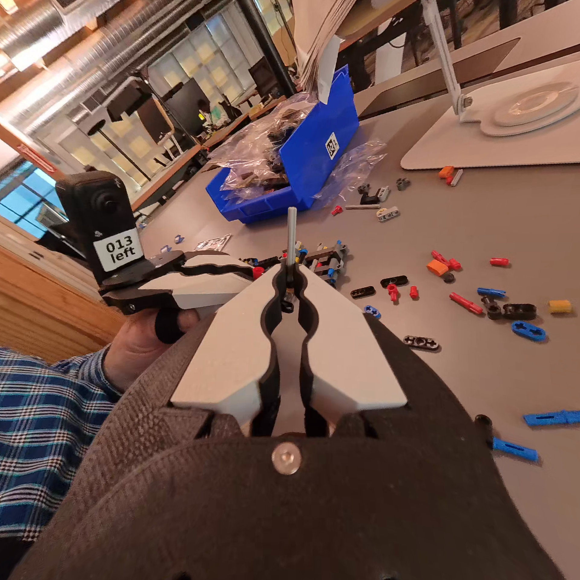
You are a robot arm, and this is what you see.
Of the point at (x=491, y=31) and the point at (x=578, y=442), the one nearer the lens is the point at (x=578, y=442).
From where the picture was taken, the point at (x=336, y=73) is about 17.9 in away.
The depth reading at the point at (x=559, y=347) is 5.4 in.
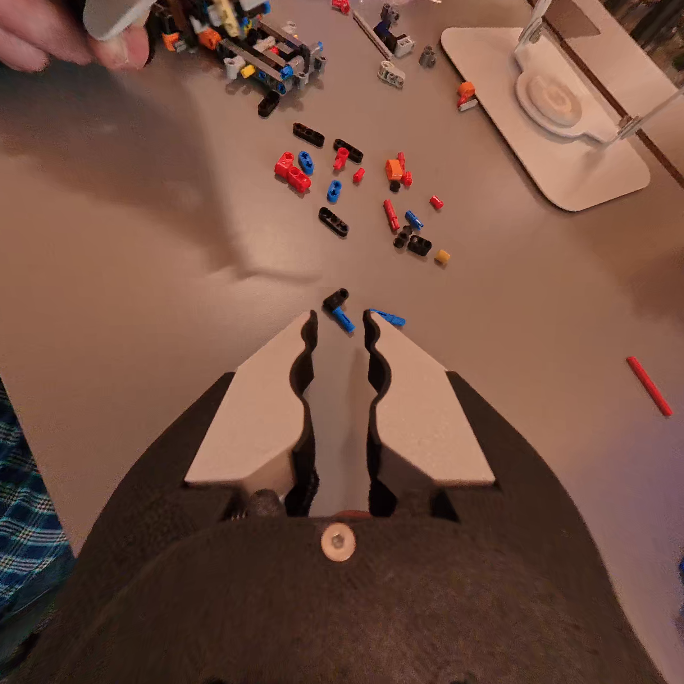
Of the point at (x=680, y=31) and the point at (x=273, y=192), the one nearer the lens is the point at (x=273, y=192).
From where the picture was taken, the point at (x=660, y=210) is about 11.6 in away.
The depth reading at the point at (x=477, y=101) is 10.5 in.
